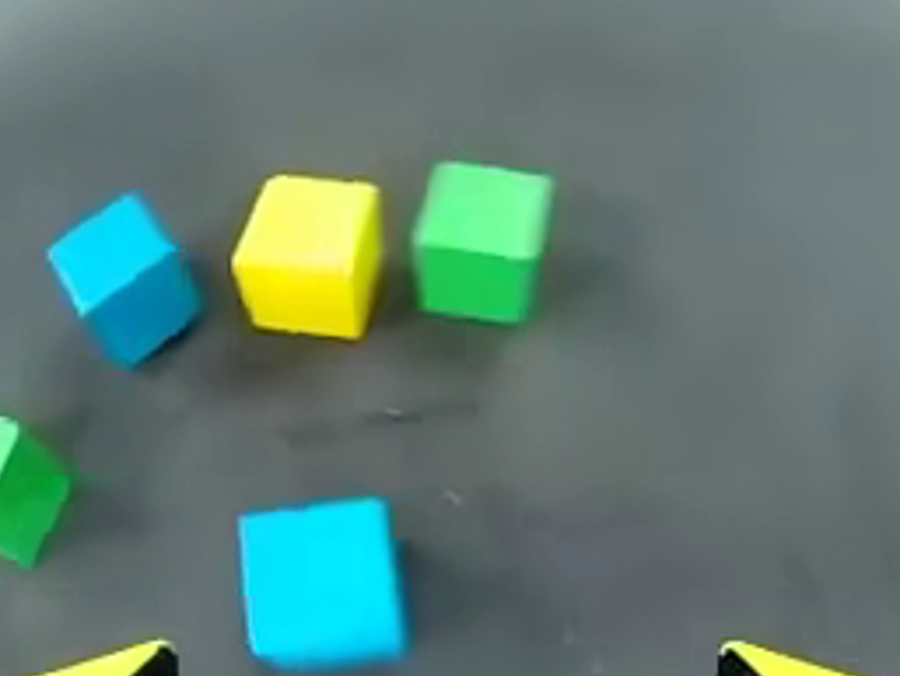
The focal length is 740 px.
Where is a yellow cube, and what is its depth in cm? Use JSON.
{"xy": [306, 260], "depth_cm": 17.6}
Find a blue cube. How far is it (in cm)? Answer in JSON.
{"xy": [323, 604], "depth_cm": 14.0}
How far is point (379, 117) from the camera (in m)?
0.240
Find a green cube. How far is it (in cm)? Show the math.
Pixel: (478, 236)
Opposite edges: (467, 315), (491, 170)
Span in pixels = √((491 - 467)² + (315 - 170)²) = 147 px
True span ≈ 3.9 cm
Distance = focal length · true span / span in pixels = 740 · 3.9 / 147 = 19.6 cm
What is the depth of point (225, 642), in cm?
16.3
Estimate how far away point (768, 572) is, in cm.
17.4
